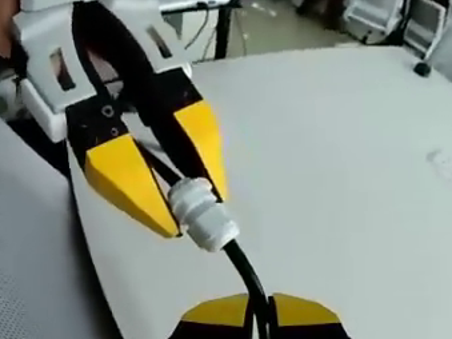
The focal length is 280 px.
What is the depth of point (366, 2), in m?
2.239
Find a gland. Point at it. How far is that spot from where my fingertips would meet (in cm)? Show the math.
Where the fingertips would meet: pixel (259, 287), depth ≈ 12.5 cm
Gland: pixel (203, 212), depth ≈ 10.8 cm
Forward = object depth − fingertip depth = 10.8 − 12.5 = -1.7 cm
Right of the fingertips ≈ -2.3 cm
Down from the fingertips ≈ -4.1 cm
Total distance = √(forward² + right² + down²) = √((-1.7)² + (-2.3)² + (-4.1)²) = 5.0 cm
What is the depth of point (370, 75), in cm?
70.4
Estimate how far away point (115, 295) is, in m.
0.240
